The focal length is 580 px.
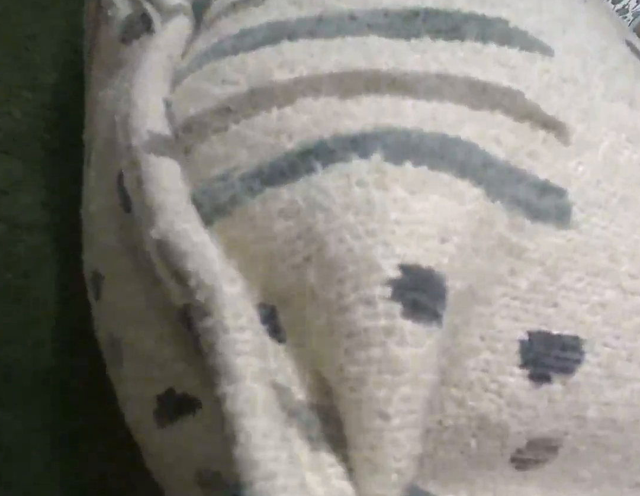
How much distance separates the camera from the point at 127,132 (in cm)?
11.7

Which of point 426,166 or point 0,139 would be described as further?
point 0,139

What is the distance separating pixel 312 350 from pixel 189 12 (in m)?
0.09

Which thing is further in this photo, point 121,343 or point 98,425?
point 98,425

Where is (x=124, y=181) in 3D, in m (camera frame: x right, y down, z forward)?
(-0.039, -0.014, 0.116)

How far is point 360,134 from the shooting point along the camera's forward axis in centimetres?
10.4

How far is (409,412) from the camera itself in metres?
0.09

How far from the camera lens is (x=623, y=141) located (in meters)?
0.13

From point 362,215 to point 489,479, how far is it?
0.181ft

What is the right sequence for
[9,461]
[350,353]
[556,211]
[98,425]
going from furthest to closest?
[98,425]
[9,461]
[556,211]
[350,353]

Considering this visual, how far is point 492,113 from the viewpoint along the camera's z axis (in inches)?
4.41

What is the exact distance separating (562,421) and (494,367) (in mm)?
20

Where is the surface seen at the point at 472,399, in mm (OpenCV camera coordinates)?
(27, 26, 100)

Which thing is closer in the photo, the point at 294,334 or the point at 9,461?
the point at 294,334

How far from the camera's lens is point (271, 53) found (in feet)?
0.38

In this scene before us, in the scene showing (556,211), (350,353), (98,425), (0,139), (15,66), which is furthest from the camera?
(15,66)

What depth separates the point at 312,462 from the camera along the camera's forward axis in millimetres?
88

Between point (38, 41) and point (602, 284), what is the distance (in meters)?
0.28

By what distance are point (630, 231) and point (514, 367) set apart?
0.04 meters

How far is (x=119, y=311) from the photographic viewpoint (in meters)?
0.12

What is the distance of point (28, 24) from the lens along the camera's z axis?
0.29 metres

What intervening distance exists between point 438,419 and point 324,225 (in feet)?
0.13

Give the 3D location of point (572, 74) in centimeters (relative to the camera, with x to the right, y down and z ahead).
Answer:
(5.5, -3.9, 12.6)
